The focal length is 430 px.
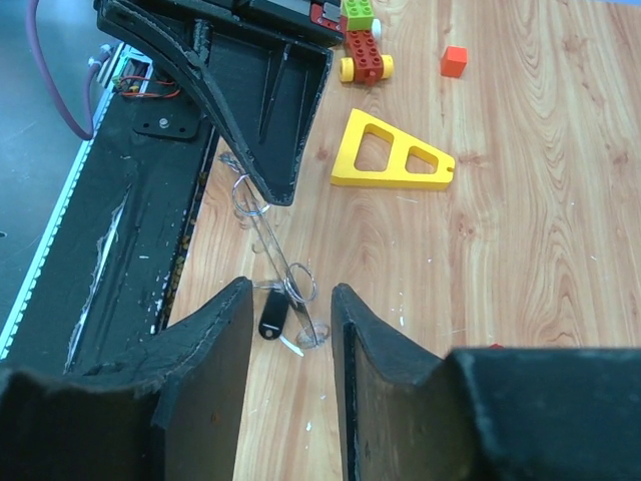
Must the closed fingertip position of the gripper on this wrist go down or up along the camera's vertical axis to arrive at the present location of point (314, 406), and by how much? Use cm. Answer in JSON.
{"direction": "down", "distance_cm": 12.4}

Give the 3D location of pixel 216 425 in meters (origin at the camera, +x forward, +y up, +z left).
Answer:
(0.091, -0.040, 0.022)

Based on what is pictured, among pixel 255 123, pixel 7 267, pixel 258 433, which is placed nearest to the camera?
pixel 255 123

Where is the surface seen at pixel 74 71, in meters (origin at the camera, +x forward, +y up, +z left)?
(0.492, 0.199, 0.290)

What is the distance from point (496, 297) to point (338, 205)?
0.591ft

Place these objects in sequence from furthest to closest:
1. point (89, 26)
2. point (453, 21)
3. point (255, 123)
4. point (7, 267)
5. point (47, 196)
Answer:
point (453, 21), point (89, 26), point (47, 196), point (7, 267), point (255, 123)

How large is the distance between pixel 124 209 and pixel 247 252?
0.13m

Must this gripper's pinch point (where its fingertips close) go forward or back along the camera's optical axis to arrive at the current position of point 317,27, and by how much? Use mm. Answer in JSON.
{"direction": "forward", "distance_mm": 42}

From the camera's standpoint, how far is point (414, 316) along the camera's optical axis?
0.41 meters

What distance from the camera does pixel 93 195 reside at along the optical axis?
42.7cm

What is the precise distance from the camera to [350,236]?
436 mm

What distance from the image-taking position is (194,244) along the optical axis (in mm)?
418

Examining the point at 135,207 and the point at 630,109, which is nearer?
the point at 135,207

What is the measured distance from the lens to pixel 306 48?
0.663 ft

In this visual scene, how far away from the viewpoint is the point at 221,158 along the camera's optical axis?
0.46 meters

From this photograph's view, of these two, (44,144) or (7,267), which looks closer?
(7,267)

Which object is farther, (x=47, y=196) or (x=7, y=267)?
(x=47, y=196)

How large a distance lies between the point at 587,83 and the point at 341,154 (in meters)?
0.36

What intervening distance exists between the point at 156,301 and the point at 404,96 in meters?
0.37

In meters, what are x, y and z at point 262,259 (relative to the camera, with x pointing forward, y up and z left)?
(0.418, -0.018, 0.056)

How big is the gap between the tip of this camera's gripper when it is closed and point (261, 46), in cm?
12.1

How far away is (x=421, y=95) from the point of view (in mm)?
526

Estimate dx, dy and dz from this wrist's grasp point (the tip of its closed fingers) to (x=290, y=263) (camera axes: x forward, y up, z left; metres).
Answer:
(0.269, -0.005, 0.019)

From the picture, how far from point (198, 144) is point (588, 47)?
537 mm

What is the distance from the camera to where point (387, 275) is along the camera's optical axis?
422mm

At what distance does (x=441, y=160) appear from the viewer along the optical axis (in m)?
0.47

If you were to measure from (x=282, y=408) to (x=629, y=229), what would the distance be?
0.41m
